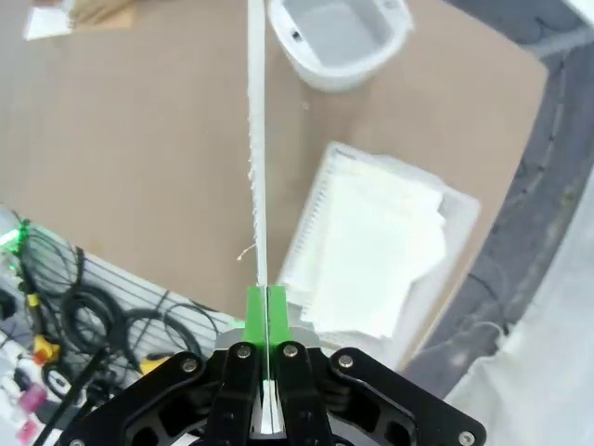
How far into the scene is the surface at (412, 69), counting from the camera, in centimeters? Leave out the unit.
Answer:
41.7
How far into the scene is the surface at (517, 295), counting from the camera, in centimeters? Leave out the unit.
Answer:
141.0
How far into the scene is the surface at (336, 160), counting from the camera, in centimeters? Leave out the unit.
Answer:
44.9
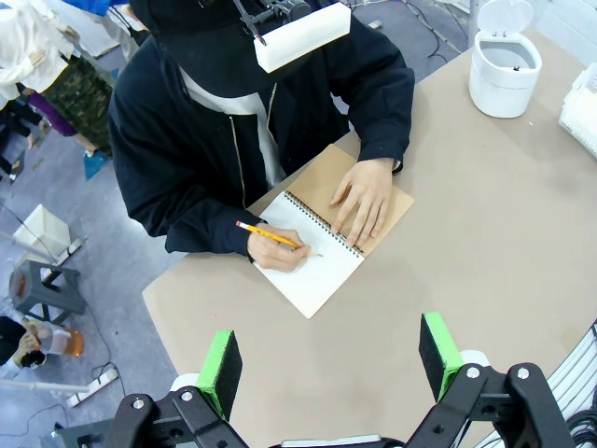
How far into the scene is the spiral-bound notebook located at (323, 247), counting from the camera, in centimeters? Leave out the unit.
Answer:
58.7
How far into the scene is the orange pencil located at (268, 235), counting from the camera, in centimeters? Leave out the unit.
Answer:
53.6
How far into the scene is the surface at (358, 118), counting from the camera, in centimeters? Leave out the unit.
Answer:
62.3
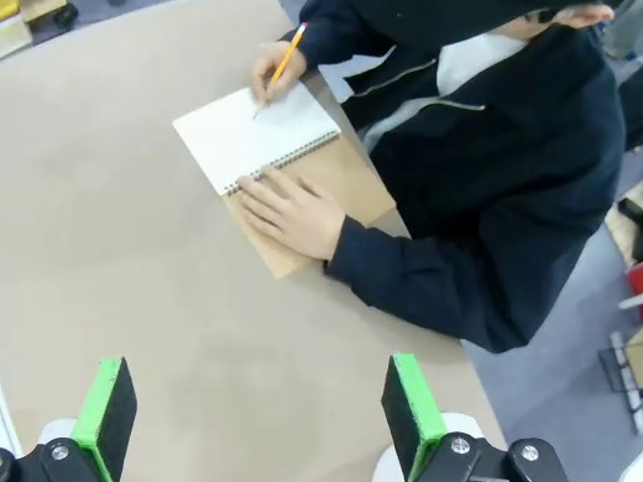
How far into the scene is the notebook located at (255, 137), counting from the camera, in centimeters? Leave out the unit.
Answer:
62.9
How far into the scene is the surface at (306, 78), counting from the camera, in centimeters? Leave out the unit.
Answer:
68.4
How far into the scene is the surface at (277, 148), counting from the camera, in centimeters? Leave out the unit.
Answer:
62.9
